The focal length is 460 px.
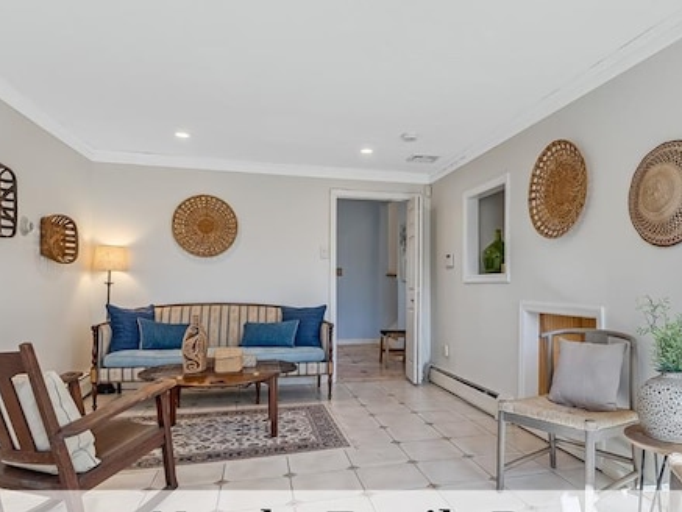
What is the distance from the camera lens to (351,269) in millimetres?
8055

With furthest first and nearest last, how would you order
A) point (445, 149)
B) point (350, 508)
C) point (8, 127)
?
point (445, 149), point (8, 127), point (350, 508)

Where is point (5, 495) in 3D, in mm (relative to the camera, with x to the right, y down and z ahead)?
(-1748, 1266, 2548)

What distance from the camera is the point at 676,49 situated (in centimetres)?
213

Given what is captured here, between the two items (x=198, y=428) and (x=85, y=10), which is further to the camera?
(x=198, y=428)

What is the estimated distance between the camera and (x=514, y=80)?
2.82 metres

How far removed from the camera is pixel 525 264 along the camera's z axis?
335 centimetres

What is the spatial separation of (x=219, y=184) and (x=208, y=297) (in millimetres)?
1193

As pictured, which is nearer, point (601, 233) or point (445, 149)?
point (601, 233)

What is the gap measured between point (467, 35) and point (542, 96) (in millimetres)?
980

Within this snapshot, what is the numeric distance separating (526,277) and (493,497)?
1.64 m

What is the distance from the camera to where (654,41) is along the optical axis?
222cm

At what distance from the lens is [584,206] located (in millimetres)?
2716

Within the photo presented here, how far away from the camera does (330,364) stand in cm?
443

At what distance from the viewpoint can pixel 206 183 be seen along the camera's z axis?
5.04 meters

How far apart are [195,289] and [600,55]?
13.5ft

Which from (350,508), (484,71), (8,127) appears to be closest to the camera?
(350,508)

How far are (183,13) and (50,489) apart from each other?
2109 millimetres

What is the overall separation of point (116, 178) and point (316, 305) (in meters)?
2.37

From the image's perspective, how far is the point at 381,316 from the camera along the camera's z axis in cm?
806

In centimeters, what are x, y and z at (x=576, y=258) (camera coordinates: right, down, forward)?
(150, 2, 279)

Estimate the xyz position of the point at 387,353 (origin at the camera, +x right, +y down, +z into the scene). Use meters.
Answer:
(0.68, 1.39, 6.42)
